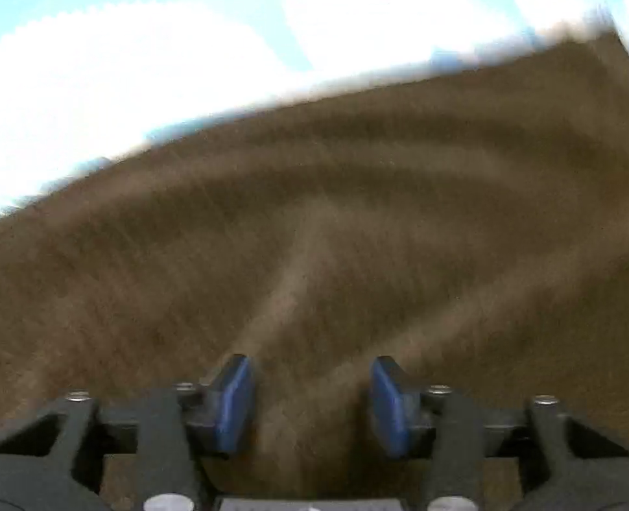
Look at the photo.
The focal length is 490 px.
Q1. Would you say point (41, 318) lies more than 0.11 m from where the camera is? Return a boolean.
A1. True

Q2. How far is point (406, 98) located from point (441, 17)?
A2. I'd say 18.6 cm.

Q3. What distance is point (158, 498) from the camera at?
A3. Roughly 6.2 cm.

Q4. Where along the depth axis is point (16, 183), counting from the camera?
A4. Somewhere near 26.9 cm.

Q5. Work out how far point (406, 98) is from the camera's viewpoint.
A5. Close to 31.6 cm.

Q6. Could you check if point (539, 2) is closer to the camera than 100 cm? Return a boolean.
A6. True

